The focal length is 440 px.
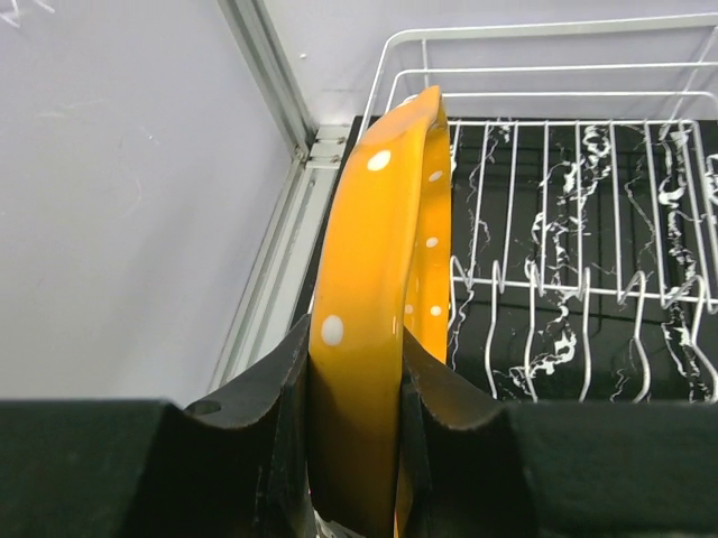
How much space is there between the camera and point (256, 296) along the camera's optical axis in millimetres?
486

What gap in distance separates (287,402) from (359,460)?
2.9 cm

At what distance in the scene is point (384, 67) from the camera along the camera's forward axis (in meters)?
0.46

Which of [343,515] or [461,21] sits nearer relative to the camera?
[343,515]

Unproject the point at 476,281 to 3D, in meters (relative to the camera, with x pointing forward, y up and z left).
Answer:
(0.403, -0.008, -0.107)

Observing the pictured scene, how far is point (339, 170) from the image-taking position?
512 mm

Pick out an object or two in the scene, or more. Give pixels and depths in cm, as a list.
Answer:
- divider prongs (583, 308): 37.2 cm
- orange spotted plate (377, 258): 10.0 cm

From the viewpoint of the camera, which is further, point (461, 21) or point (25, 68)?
point (461, 21)

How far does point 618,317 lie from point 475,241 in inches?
5.48

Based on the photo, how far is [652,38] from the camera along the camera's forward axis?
37.2 cm

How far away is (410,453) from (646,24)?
43.5cm

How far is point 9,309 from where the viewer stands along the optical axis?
0.26 metres

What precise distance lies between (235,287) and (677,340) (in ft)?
1.36

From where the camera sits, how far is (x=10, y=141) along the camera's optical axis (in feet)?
0.80

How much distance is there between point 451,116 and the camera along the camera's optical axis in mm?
494

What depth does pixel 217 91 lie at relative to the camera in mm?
414

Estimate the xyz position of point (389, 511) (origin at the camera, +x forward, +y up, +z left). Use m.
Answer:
(0.099, -0.054, -0.007)
